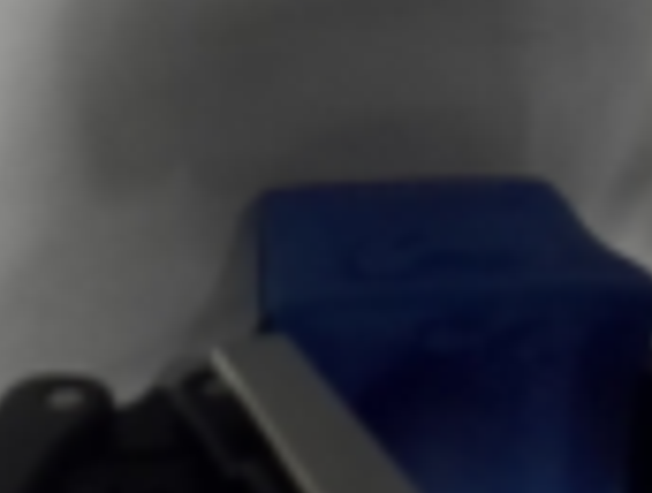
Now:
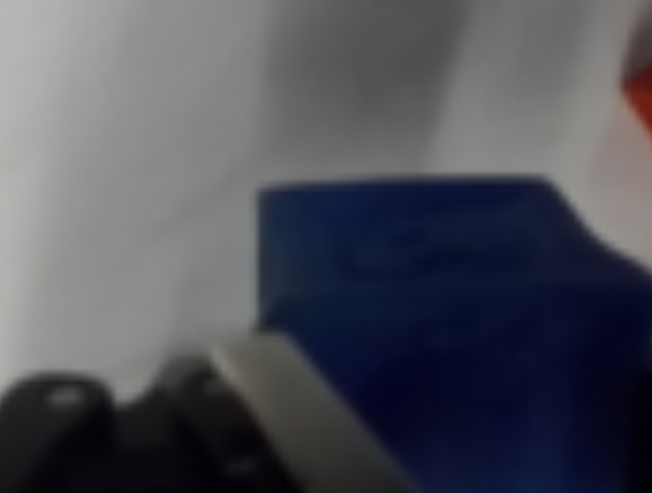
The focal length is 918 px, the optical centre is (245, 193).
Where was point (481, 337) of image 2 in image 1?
moved
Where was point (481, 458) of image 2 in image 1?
moved
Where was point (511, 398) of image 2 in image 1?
moved
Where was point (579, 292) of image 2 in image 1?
on the gripper
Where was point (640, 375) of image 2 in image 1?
on the gripper
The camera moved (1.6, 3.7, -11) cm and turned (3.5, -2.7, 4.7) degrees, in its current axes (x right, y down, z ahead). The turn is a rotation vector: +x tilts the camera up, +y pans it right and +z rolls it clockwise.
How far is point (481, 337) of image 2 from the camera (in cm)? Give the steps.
Match in image 1: it moved, so can't triangulate
Depth ≈ 12.6 cm
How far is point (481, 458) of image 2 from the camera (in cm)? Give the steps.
Match in image 1: it moved, so can't triangulate
Depth ≈ 12.9 cm
